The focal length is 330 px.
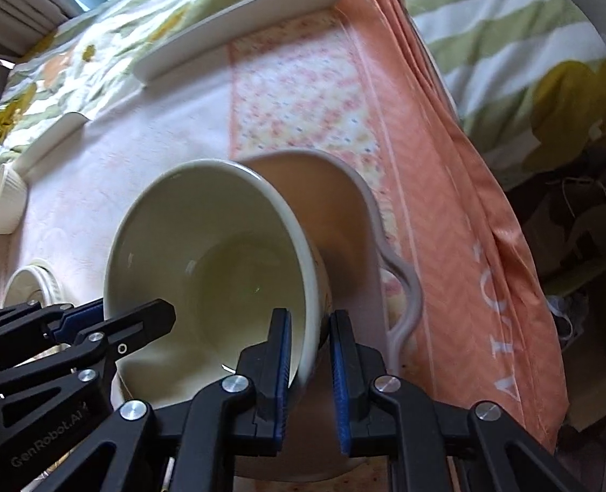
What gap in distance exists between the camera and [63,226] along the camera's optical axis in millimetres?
301

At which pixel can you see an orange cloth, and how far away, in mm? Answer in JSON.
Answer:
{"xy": [457, 214], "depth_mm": 167}

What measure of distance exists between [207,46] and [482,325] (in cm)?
32.0

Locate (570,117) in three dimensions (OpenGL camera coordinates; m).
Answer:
(0.376, 0.178, -0.326)

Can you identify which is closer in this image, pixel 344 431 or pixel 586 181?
pixel 344 431

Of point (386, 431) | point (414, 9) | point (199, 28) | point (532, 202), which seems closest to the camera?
point (386, 431)

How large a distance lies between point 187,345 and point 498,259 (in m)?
0.156

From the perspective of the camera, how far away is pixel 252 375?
82 mm

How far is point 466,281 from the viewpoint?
15.8cm

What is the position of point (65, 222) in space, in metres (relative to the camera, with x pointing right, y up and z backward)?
(-0.266, 0.024, -0.301)

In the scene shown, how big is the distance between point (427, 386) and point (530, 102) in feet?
1.320

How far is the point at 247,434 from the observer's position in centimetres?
6.5

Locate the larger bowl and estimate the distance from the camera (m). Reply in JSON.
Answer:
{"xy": [225, 282], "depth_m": 0.160}

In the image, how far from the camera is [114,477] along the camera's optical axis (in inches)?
1.74

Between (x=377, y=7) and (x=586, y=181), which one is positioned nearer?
(x=377, y=7)

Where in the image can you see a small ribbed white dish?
[4,203]

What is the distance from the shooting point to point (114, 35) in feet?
2.399

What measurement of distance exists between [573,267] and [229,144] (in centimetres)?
75.5

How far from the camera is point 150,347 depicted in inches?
5.33

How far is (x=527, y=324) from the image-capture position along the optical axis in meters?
0.129
